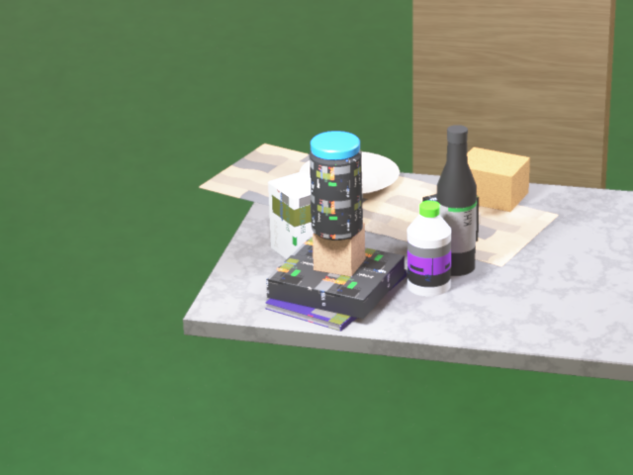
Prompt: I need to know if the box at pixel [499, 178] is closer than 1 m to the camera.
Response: no

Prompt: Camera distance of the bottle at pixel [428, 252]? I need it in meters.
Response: 2.68 m

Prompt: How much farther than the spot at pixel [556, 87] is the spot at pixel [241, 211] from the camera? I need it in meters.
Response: 0.70 m

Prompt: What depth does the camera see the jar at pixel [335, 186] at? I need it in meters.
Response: 2.60 m

